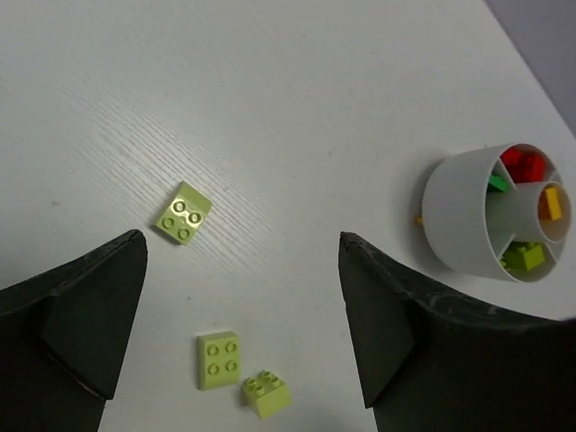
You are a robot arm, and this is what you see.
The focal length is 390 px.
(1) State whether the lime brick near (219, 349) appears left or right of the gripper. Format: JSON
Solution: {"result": "left"}
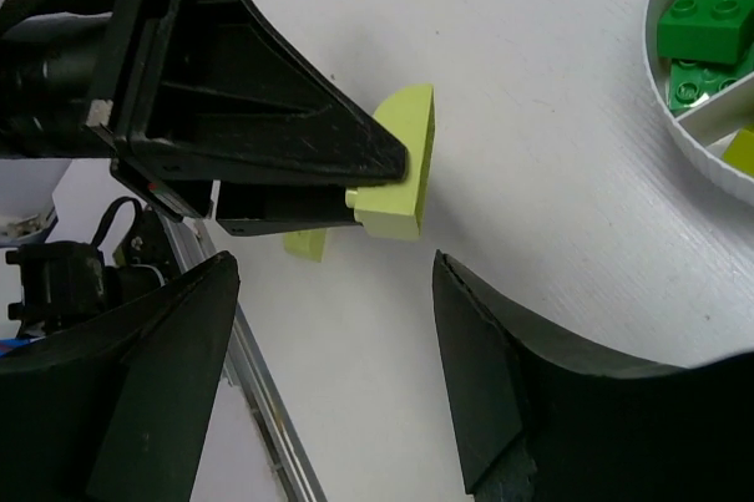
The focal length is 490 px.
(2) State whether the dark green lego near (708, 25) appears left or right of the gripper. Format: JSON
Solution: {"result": "right"}
